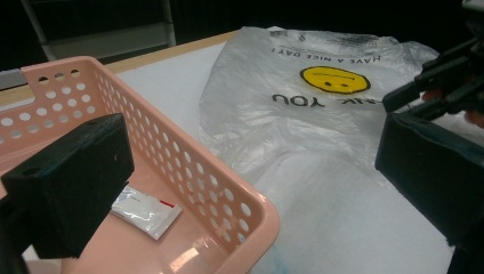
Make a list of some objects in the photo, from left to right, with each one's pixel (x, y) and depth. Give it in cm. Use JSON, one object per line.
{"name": "white packet", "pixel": [153, 216], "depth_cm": 20.7}
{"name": "pink plastic basket", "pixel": [224, 225], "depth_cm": 17.8}
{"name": "white plastic bag", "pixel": [299, 115], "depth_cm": 34.4}

